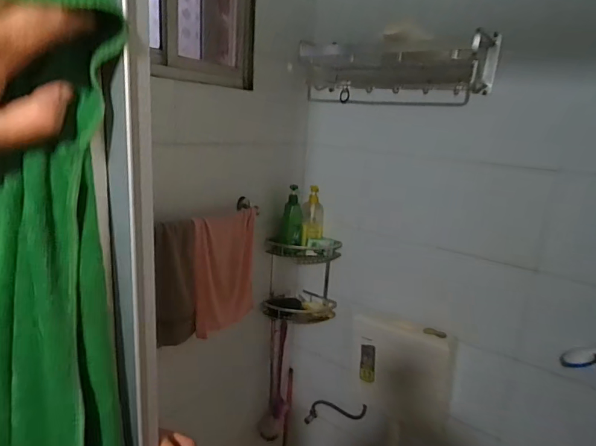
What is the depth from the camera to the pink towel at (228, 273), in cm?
129.6
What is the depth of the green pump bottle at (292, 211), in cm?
151.5
